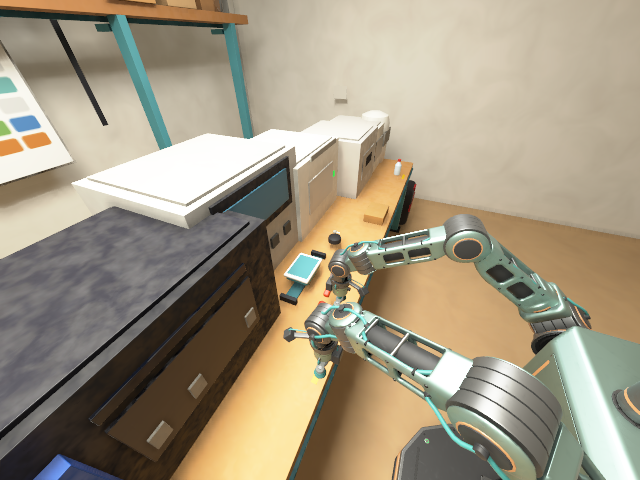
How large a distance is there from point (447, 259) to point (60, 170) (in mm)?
3471

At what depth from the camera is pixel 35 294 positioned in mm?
566

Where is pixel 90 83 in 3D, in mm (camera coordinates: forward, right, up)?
(2041, -1859, 1267)

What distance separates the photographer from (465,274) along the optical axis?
2373 mm

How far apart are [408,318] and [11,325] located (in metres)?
2.047

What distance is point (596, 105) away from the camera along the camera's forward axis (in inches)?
91.75

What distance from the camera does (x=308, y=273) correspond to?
47.86 inches

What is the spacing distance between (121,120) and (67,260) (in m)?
2.317

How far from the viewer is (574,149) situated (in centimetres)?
256.6

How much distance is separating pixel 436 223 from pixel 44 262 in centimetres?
320.1

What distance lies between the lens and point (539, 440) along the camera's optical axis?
0.831 ft

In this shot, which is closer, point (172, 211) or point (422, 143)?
point (172, 211)

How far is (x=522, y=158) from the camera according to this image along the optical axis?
2784 millimetres

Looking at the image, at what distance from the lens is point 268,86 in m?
3.485

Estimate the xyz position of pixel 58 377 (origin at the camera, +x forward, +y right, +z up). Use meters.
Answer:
(0.424, -0.440, -0.232)

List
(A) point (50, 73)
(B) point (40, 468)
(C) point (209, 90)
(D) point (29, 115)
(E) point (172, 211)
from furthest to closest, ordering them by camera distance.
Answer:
(C) point (209, 90), (A) point (50, 73), (D) point (29, 115), (E) point (172, 211), (B) point (40, 468)

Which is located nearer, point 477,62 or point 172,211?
point 172,211

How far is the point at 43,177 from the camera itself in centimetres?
192.4

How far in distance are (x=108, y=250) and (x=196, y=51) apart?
10.159 ft

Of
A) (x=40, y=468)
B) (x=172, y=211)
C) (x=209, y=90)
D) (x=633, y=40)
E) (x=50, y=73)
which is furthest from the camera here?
(x=209, y=90)

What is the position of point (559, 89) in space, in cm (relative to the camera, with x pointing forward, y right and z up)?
(236.9, 225.1, 141.4)

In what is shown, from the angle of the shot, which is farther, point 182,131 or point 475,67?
point 182,131

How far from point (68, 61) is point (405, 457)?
3340mm
